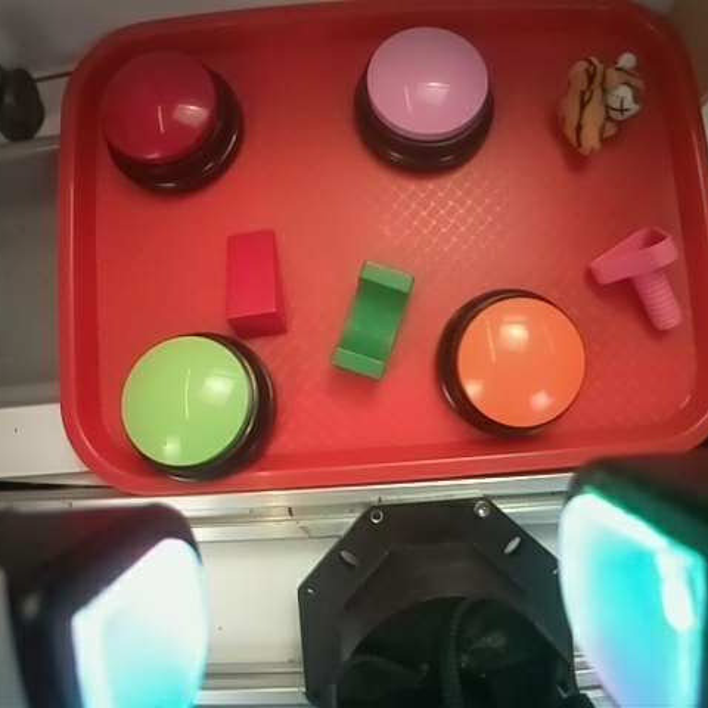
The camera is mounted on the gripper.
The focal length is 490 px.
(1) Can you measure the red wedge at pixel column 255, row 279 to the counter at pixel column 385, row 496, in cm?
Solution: 15.2 cm
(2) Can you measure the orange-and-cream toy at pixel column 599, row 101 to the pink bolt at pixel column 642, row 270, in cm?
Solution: 11.1 cm
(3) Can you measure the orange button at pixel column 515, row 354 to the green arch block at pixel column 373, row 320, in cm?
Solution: 8.4 cm
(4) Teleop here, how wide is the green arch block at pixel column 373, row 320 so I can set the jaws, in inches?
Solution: 1.2 in
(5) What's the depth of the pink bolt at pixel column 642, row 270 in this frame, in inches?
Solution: 11.0 in
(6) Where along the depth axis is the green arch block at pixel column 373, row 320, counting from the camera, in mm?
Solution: 288 mm
